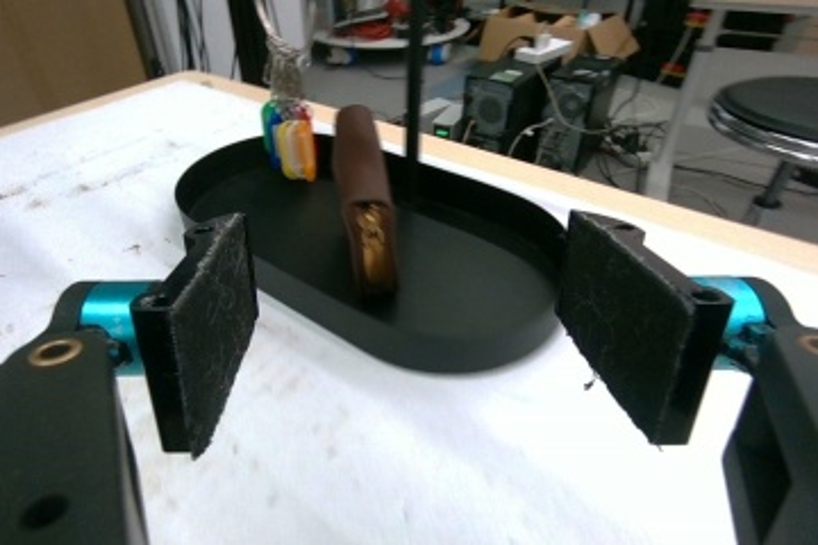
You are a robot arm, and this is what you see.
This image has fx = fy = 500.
Q1. How much jaw opening does the brown zip pouch require?
A1. The true width of the brown zip pouch is 24 mm.

Q2. Distance of the black oval tray from the lens?
A2. From the viewpoint of this photo, the black oval tray is 286 mm away.

Q3. what is distance of the brown zip pouch to the camera
A3. The scene depth at the brown zip pouch is 257 mm.

Q4. Work out how far the black oval tray at pixel (466, 319) is from the brown zip pouch at pixel (360, 171).
A4. The segment joining the black oval tray at pixel (466, 319) and the brown zip pouch at pixel (360, 171) has a length of 104 mm.

